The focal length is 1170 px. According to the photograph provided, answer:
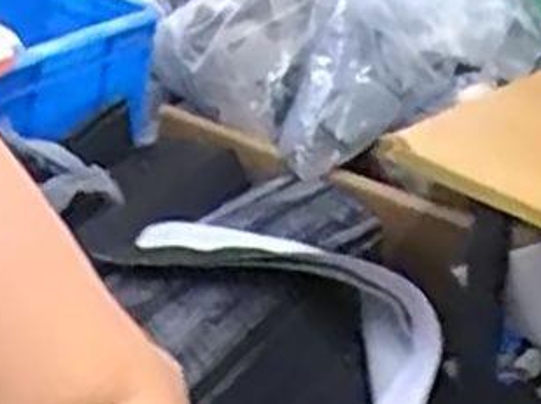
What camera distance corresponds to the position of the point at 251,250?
73.3 cm

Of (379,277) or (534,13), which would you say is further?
(534,13)

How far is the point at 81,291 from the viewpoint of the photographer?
0.36 m

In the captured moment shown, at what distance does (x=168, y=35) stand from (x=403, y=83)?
22.9cm

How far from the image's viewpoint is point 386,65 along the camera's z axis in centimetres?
92.3

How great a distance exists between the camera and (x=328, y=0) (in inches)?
37.96

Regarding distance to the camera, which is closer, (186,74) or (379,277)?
(379,277)

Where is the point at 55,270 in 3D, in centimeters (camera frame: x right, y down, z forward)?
(-6.4, 2.0, 34.8)

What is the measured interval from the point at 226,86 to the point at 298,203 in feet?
0.51

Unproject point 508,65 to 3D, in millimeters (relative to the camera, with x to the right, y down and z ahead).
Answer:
(203, -116, 987)

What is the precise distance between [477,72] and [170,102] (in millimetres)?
265

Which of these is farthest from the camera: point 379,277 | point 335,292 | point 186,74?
point 186,74

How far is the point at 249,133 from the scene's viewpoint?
954 millimetres

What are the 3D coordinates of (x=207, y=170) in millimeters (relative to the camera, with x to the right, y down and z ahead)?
(-51, -26, 944)

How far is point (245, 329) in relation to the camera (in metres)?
0.67

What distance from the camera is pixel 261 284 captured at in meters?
0.69

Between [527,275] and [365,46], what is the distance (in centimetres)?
29.8

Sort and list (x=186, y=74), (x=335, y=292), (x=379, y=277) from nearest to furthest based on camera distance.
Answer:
(x=379, y=277), (x=335, y=292), (x=186, y=74)

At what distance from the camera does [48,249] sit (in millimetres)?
348

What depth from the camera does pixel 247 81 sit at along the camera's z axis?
975mm

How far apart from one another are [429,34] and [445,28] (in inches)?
0.54

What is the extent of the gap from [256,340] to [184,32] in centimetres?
42.0

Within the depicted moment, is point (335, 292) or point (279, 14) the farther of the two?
point (279, 14)
